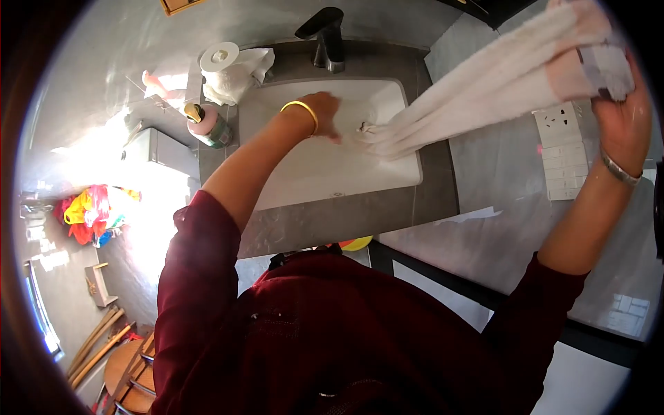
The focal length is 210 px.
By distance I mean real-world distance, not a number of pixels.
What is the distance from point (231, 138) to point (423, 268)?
0.711 meters

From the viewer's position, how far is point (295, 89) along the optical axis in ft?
1.694

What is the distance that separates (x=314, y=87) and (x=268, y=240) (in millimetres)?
443

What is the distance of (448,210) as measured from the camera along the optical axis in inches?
19.69

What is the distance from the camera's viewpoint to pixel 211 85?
0.330 meters

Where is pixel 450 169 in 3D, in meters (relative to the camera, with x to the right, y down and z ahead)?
(0.273, -0.104, 0.497)

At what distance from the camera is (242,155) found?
0.751 feet

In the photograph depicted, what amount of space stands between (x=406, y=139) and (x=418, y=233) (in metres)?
0.454

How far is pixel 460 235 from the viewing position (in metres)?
0.516

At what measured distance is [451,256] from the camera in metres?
0.571

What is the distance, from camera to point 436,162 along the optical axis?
0.485m

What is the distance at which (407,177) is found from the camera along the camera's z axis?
515mm

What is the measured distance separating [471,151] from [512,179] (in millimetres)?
129

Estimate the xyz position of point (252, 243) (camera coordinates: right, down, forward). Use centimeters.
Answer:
(-18.8, 6.8, 40.1)

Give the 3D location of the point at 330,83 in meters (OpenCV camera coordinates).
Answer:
(-0.043, -0.376, 0.555)

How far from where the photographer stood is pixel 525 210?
29.9cm
